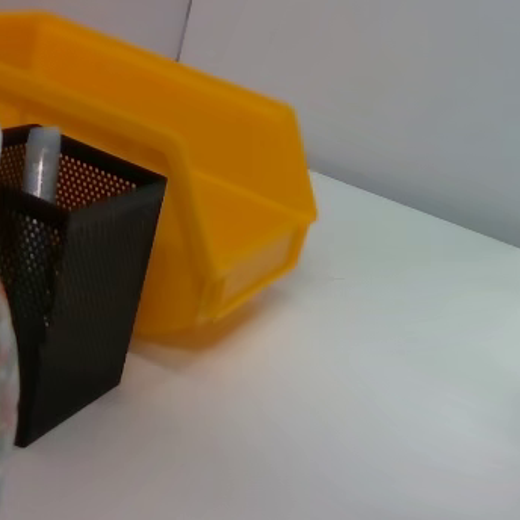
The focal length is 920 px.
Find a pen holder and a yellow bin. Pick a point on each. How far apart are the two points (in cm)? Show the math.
Pen holder: pixel (71, 256), depth ~ 36.0 cm
Yellow bin: pixel (222, 142), depth ~ 57.3 cm
Gap across the image ~ 7.1 cm
Depth gap = 57.3 - 36.0 = 21.3 cm
Total distance = sqrt(gap across the image**2 + depth gap**2) = sqrt(7.1**2 + 21.3**2) = 22.5 cm
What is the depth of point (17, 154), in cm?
41.9
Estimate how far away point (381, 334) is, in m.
0.592
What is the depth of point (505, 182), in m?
0.891
